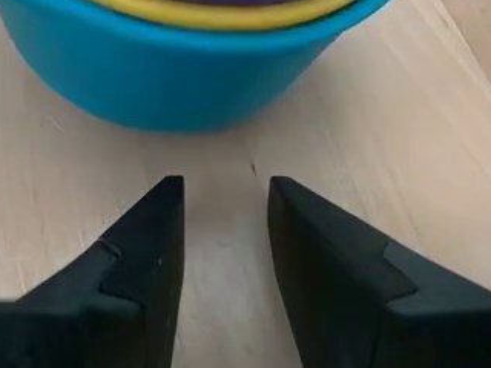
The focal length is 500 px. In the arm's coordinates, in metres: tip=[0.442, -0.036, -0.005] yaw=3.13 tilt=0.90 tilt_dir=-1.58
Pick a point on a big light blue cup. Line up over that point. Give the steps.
Big light blue cup: pixel (155, 60)
Where the gripper would land: (230, 214)
Gap right in the image ≈ -0.015 m
Gap up in the image ≈ 0.009 m
Image right, in the arm's axes = (cos(yaw), sin(yaw)) = (cos(3.13), sin(3.13)) = (-1.000, 0.012)
Image up, in the arm's axes = (-sin(yaw), cos(yaw)) = (-0.012, -1.000)
Move = gap right · image right + gap up · image up = -0.015 · (-1.000, 0.012) + 0.009 · (-0.012, -1.000) = (0.015, -0.009) m
Goal = tip + move = (0.442, -0.036) + (0.015, -0.009) = (0.457, -0.045) m
Distance to move = √(0.015² + (-0.009)²) = 0.017 m
Lined up before moving (within 0.02 m)? 0.017 < 0.02, so yes
